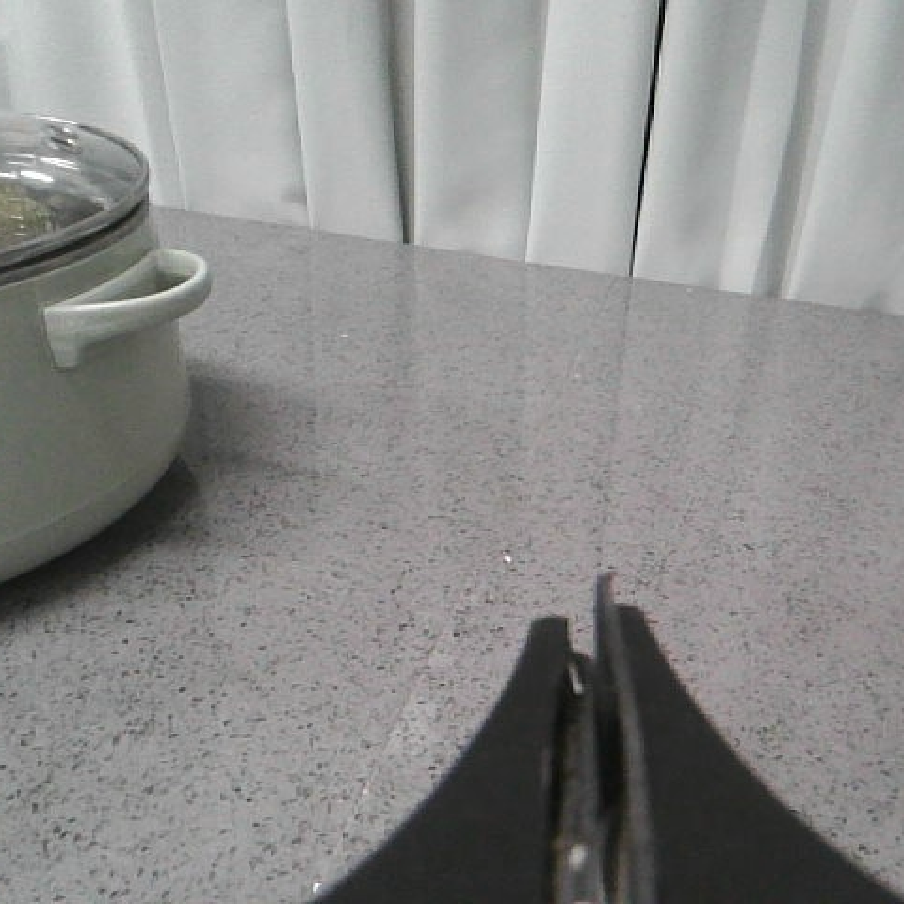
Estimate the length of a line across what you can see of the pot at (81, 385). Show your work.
Real size: about 18.0 cm
Opposite edges: (93, 129), (93, 533)
Size in the image = 533 - 129 = 404 px
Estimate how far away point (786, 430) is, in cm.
56.3
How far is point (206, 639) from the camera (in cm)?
36.9
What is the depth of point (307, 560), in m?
0.416
